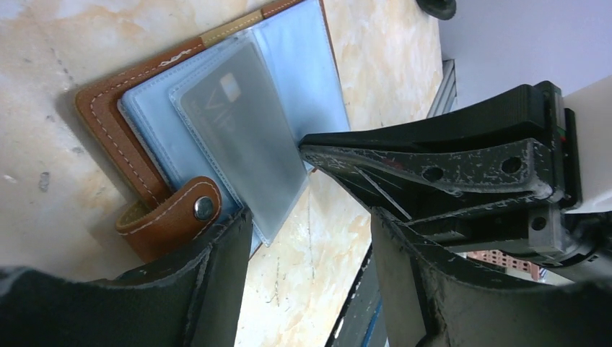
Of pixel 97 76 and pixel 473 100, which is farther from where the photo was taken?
pixel 473 100

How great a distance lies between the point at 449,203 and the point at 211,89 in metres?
0.128

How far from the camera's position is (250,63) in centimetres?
14.8

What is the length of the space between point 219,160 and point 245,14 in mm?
78

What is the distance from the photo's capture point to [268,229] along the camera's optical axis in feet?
0.549

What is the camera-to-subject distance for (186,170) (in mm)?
121

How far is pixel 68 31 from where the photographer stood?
0.096 m

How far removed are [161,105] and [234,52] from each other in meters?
0.045

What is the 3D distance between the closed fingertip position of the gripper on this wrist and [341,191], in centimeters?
10.9

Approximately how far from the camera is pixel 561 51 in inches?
20.16

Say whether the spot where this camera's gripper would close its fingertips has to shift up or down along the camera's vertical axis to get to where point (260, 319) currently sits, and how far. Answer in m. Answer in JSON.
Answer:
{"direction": "down", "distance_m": 0.066}

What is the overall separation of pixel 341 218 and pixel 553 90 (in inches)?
6.45

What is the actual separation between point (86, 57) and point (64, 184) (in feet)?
0.138

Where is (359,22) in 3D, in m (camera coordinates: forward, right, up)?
(0.261, 0.040, 0.127)

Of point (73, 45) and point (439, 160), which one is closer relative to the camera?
point (73, 45)

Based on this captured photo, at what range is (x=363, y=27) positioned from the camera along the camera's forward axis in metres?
0.268

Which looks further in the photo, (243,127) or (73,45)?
(243,127)

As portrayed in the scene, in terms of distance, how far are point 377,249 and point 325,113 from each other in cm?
11.1

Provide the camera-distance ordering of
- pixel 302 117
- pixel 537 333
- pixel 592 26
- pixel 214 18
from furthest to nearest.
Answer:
pixel 592 26, pixel 302 117, pixel 214 18, pixel 537 333

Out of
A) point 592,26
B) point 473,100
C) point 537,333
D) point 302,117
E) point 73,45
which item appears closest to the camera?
point 537,333

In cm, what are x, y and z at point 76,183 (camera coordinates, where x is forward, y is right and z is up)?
(10.1, -7.7, -0.3)

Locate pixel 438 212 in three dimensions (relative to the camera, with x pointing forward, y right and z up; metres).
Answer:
(0.167, 0.068, -0.021)

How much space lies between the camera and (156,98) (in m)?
0.110

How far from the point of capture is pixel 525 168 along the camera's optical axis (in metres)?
0.122

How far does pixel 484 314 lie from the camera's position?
5.2 cm

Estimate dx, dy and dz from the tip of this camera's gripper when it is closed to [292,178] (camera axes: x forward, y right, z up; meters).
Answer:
(0.035, -0.011, 0.017)

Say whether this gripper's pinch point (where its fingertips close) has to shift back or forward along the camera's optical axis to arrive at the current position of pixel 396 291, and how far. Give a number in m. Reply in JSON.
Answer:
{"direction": "back", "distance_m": 0.045}
